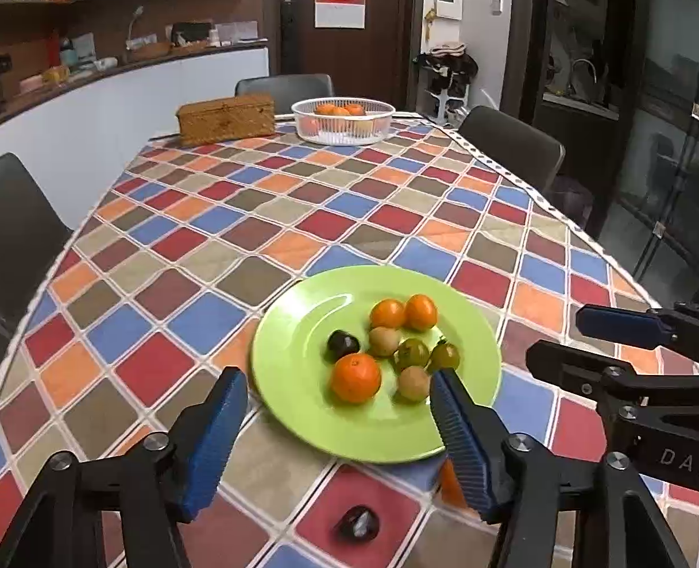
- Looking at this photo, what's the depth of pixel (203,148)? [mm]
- 772 mm.
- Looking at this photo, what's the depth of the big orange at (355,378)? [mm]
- 258 mm.
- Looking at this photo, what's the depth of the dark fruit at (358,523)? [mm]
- 185 mm.
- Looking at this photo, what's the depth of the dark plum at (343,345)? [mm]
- 295 mm.
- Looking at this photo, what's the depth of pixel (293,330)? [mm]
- 318 mm.
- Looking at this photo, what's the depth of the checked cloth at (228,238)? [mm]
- 461 mm.
